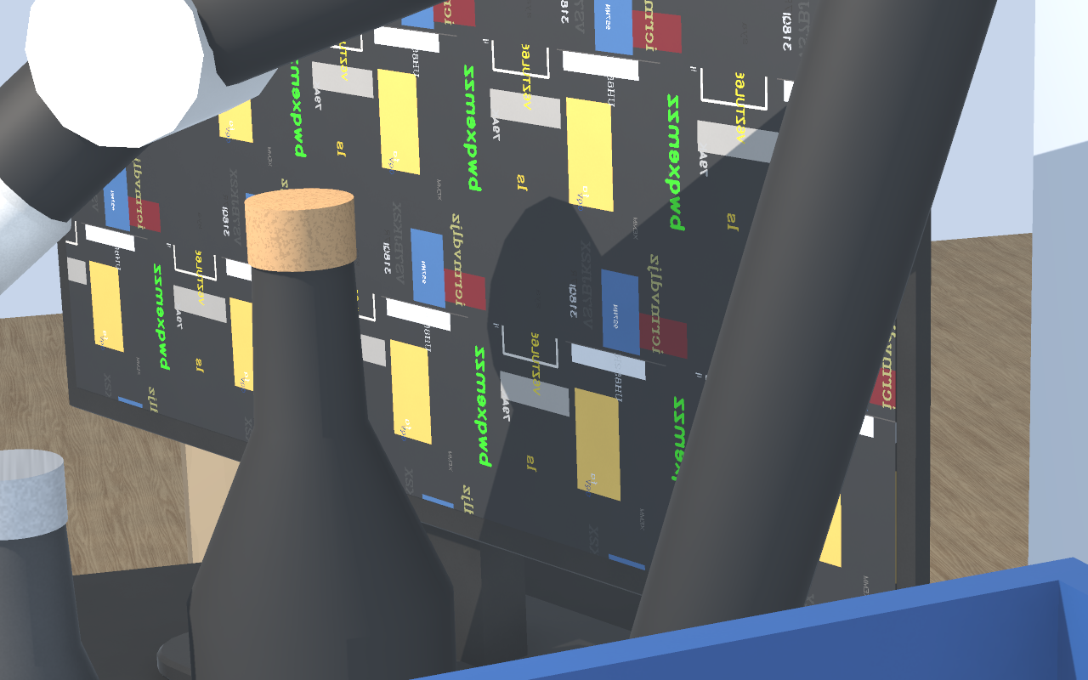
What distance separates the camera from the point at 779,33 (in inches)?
39.57

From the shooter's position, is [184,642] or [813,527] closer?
[813,527]

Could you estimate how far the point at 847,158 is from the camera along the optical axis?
0.82m

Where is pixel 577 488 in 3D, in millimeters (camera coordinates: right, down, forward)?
(14, 60, 1137)

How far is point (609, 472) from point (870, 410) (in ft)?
0.48

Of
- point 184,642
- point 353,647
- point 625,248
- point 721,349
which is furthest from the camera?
point 184,642

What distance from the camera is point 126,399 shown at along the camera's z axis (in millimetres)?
1381

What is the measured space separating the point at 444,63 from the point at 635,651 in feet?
1.75

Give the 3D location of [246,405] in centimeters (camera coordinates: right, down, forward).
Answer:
(-13.8, 3.0, 130.3)

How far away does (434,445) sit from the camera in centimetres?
120.2

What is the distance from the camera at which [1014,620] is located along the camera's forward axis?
2.256ft

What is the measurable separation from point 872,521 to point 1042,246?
48.9cm

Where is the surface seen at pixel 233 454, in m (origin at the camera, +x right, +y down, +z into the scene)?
(-0.147, 0.054, 1.321)

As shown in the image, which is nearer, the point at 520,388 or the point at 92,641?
the point at 520,388

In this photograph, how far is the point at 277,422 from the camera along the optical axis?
0.77 metres

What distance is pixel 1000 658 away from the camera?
0.69 m

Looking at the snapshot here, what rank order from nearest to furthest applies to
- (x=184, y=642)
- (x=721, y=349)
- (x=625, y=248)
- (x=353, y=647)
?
1. (x=353, y=647)
2. (x=721, y=349)
3. (x=625, y=248)
4. (x=184, y=642)

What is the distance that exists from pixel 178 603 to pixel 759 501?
0.55 metres

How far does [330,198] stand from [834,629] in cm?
19.6

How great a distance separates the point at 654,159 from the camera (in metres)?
1.07

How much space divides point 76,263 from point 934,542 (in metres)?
2.45

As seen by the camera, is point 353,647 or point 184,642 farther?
point 184,642

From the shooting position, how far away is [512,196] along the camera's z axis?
113.2 cm
